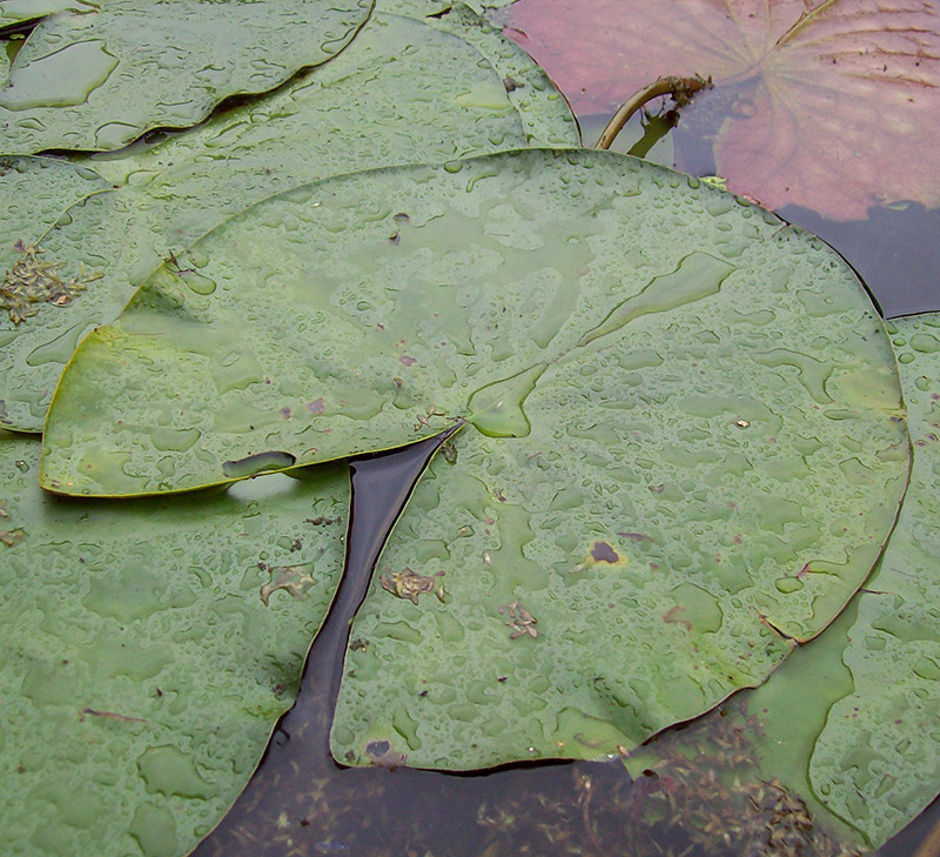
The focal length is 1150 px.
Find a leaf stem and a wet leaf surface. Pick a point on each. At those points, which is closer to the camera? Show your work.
Leaf stem: at (649, 94), depth ≈ 39.4 cm
Wet leaf surface: at (549, 433), depth ≈ 30.3 cm
Compare the depths: 30.3 < 39.4
Answer: wet leaf surface
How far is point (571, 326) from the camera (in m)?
0.324
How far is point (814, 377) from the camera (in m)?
0.313
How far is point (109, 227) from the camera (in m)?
0.348
